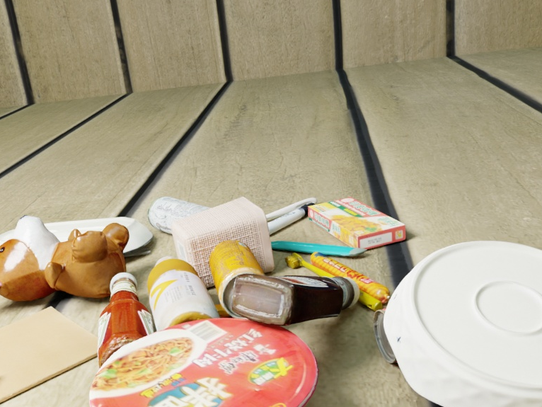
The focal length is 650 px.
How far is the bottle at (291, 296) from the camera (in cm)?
67.1
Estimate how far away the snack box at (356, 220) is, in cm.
96.2
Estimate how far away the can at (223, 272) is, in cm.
75.9
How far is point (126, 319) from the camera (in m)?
0.703
